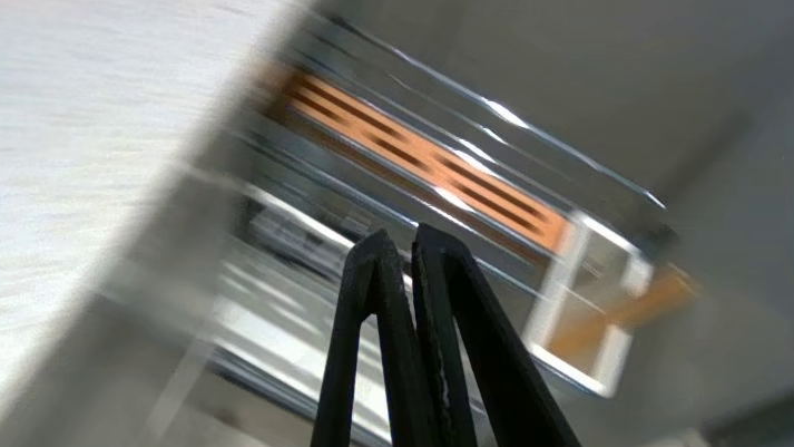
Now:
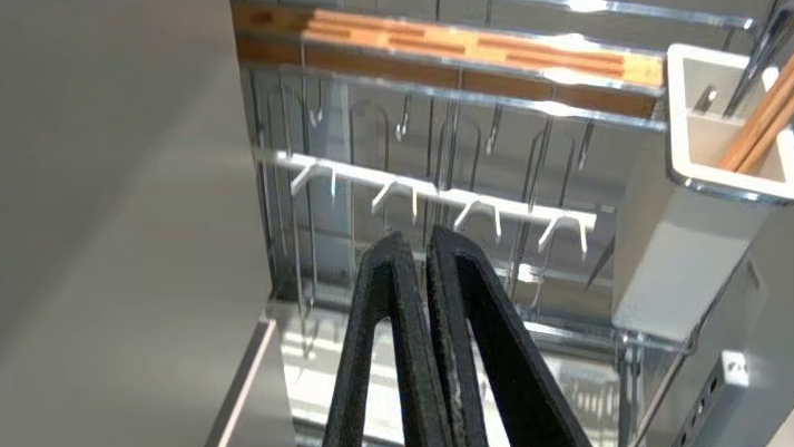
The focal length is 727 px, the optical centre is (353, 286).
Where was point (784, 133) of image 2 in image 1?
[624, 337]
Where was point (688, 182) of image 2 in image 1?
[530, 358]
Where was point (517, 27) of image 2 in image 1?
[493, 94]
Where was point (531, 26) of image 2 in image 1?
[505, 97]
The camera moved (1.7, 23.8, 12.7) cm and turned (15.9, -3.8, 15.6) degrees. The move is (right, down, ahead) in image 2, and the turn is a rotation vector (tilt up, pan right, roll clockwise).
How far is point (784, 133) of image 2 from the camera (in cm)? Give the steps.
Match in image 1: (624, 337)
Lens distortion: small
With the camera's turn undone = (624, 337) rotated by (-15.9, 3.8, -15.6) degrees = (727, 461)
Parallax in y = 461 - 133 = 328 px
Pixels from centre = 461 - 286 = 175 px
Depth = (focal length * move down - pixels from centre * move ahead) / parallax = (727 * 23.8 - 175 * 12.7) / 328 = (17302.6 - 2222.5) / 328 = 15080.1 / 328 = 46.0 cm
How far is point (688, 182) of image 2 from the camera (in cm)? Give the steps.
Match in image 1: (530, 358)
Lens distortion: small
With the camera's turn undone = (530, 358) rotated by (-15.9, 3.8, -15.6) degrees = (637, 511)
Parallax in y = 511 - 182 = 329 px
Pixels from centre = 511 - 286 = 225 px
Depth = (focal length * move down - pixels from centre * move ahead) / parallax = (727 * 23.8 - 225 * 12.7) / 329 = (17302.6 - 2857.5) / 329 = 14445.1 / 329 = 43.9 cm
